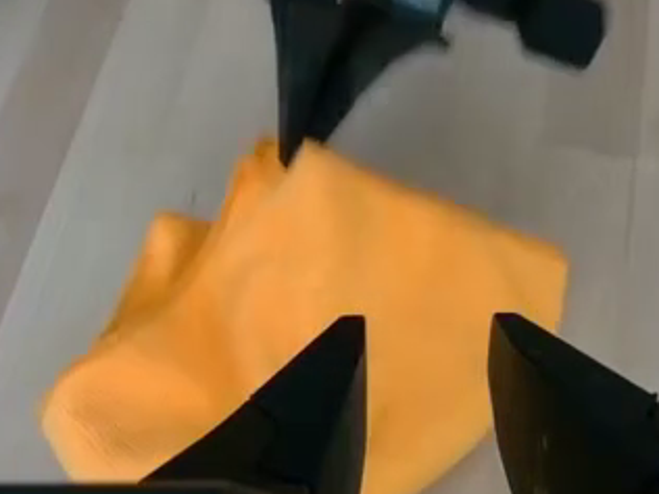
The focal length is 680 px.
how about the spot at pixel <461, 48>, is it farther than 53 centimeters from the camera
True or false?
False

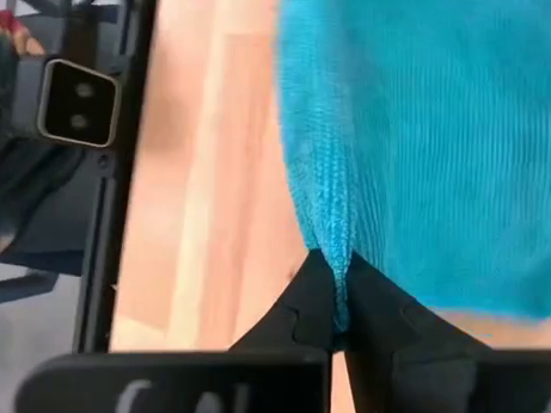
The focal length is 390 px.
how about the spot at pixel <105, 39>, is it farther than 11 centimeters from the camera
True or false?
True

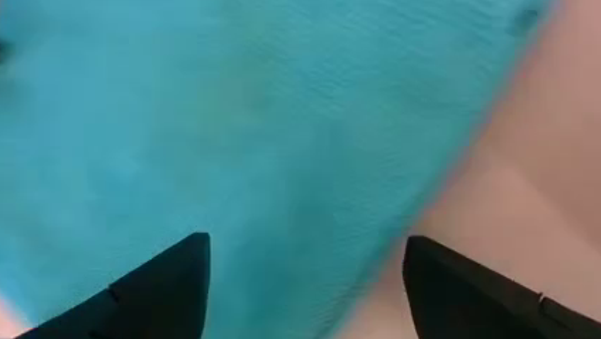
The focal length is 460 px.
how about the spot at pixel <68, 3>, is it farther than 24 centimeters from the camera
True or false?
False

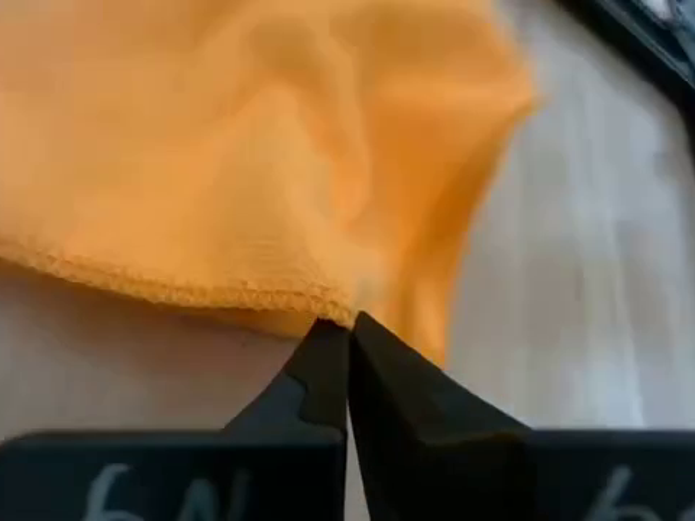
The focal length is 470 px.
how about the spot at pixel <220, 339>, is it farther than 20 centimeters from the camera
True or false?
False

